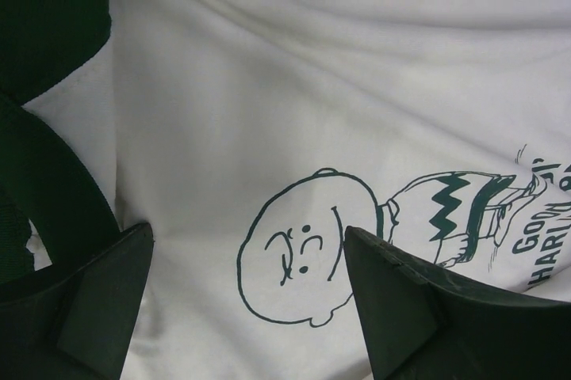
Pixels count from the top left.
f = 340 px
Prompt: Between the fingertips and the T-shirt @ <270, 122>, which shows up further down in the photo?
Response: The fingertips

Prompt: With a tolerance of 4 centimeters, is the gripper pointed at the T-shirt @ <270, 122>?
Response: Yes

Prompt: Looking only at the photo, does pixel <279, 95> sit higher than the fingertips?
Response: Yes

